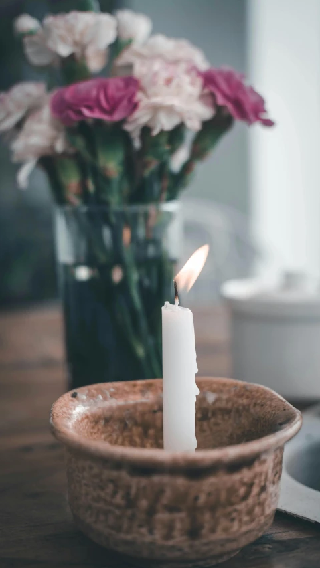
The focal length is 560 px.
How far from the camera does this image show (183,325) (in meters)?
0.35

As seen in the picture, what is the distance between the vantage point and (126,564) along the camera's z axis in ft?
1.19

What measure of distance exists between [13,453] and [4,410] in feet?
0.51

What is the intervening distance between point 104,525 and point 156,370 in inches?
12.3

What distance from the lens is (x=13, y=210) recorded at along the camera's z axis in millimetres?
2883

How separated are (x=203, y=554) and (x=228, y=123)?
0.48m

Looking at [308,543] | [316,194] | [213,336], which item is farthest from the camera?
[316,194]

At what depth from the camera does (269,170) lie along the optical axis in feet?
11.3

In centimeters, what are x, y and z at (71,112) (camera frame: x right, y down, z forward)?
(-9, -17, 57)

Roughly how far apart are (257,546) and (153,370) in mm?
269

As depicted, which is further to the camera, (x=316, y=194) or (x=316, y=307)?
(x=316, y=194)

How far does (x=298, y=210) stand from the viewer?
11.6 ft

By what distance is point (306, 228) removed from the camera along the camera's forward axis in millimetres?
3565

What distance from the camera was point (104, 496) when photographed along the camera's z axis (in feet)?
1.04

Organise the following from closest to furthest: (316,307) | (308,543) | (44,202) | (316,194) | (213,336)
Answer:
(308,543)
(316,307)
(213,336)
(44,202)
(316,194)

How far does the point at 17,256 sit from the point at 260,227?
4.80 ft

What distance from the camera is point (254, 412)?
401mm

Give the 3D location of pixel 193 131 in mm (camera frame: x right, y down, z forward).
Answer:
(38, -173, 640)

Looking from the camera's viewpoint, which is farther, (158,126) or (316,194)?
(316,194)

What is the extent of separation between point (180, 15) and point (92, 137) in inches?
107

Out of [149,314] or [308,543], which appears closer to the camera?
[308,543]

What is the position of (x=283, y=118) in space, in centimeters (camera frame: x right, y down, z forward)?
(76, -102, 347)

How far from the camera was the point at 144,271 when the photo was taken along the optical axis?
0.63m
